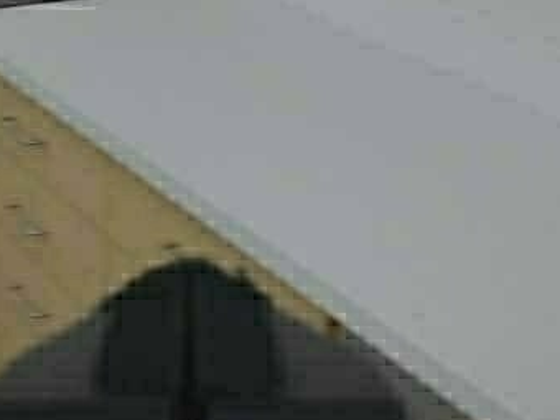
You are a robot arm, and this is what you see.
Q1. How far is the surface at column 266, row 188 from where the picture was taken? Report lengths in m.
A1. About 1.23 m

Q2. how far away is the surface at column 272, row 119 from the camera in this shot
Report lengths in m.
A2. About 1.41 m

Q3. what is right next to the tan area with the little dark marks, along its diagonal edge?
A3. a big pale grey-white surface runs along the tan area's diagonal edge.

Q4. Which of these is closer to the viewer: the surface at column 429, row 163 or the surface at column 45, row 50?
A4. The surface at column 429, row 163

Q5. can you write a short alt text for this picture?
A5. a blurry close-up of a dark gripper in front of a plain pale surface and a tan strip with small marks on it.

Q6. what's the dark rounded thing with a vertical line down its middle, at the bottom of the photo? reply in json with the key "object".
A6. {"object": "gripper"}

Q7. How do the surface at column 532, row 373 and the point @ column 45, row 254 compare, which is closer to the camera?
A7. The surface at column 532, row 373

